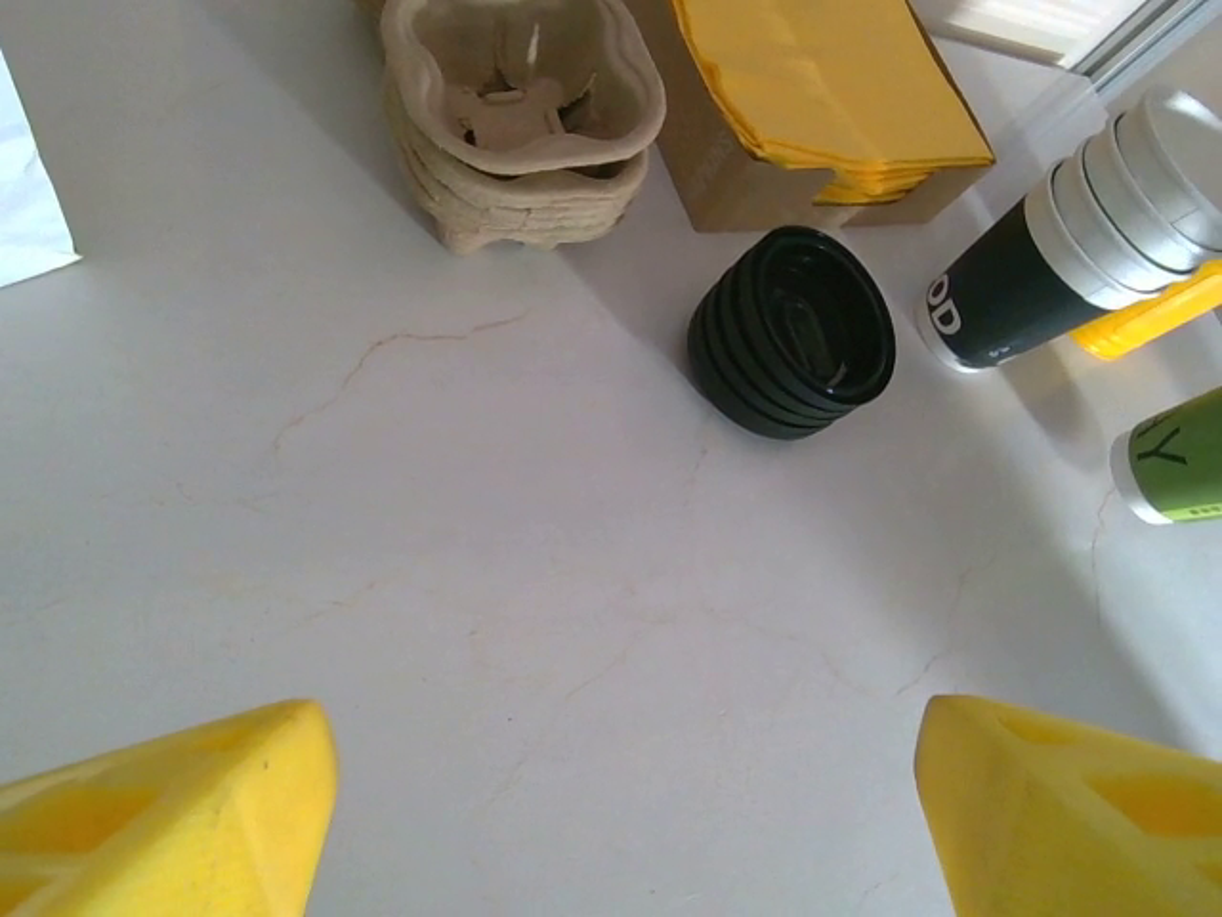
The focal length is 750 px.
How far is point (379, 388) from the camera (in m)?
0.313
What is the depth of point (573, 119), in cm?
34.2
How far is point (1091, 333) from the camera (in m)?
0.524
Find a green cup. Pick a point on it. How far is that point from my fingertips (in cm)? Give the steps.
Where the fingertips would meet: at (624, 737), depth: about 9.4 cm
Green cup: at (1165, 463), depth: about 43.4 cm
Forward = object depth - fingertip depth = 43.4 - 9.4 = 34.0 cm
Right of the fingertips: about 32.2 cm
Down from the fingertips: about -3.2 cm
Distance = sqrt(forward^2 + right^2 + down^2) = sqrt(34.0^2 + 32.2^2 + (-3.2)^2) = 46.9 cm
